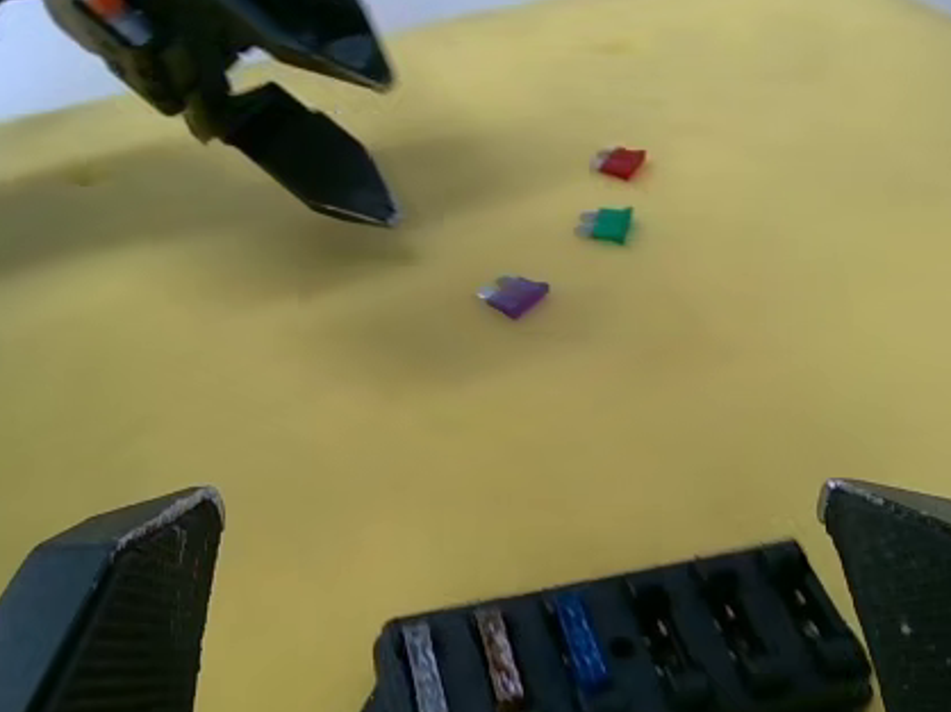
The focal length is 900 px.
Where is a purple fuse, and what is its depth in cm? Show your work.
Position in the image: (513, 296)
Edge pixels: (478, 292), (541, 302)
Size in pixels = √((541 − 478)² + (302 − 292)²) = 64 px
Actual size ≈ 2.1 cm
Depth = focal length × actual size / size in pixels = 900 × 2.1 / 64 = 29.5 cm
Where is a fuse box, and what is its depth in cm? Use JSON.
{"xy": [624, 692], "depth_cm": 16.3}
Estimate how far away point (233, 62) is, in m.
0.29
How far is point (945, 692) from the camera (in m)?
0.08
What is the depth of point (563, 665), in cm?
17.0
